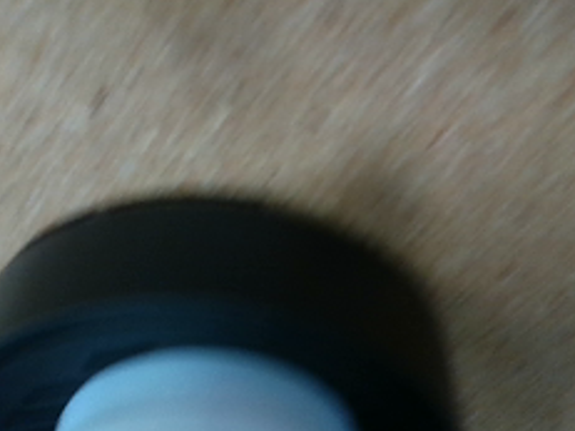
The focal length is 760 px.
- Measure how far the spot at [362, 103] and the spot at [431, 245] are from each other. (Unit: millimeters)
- 40 mm.
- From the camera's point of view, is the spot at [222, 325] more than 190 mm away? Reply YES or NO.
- NO.
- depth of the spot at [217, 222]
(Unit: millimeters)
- 151 mm.
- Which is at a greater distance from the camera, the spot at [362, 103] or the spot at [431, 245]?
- The spot at [431, 245].
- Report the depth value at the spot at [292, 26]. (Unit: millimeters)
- 132 mm.
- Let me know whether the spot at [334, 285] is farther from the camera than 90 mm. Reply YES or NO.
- YES.
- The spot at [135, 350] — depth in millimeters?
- 145 mm.
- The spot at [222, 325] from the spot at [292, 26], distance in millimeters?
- 55 mm.
